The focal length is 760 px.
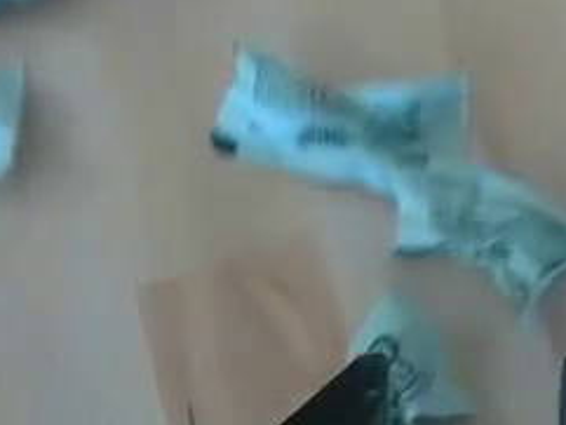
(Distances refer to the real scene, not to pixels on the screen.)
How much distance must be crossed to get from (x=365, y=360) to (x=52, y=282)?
0.332 ft

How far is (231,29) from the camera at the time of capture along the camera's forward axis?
19.1 centimetres

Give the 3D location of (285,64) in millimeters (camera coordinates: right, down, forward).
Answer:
(1, -35, 187)

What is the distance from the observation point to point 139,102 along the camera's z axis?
190 mm

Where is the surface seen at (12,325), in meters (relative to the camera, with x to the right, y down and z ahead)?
(-0.060, 0.026, 0.183)

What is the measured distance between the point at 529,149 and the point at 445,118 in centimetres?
2.2

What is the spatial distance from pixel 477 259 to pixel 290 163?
0.160 feet

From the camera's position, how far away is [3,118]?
0.186 metres

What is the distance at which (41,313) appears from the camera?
18.3 centimetres

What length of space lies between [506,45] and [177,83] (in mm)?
79

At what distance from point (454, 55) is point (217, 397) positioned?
0.097 metres

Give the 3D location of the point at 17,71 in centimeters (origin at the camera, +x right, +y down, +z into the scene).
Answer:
(-6.1, -3.3, 19.4)

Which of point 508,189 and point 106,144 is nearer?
point 508,189

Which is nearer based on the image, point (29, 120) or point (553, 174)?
point (553, 174)

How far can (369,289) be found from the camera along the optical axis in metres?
0.172

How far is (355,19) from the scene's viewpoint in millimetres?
187

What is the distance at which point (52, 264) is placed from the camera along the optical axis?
185 mm

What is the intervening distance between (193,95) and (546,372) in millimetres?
105

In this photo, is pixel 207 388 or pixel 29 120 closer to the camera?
pixel 207 388

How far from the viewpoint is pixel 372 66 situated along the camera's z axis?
0.603 ft

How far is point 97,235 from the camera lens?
0.185m
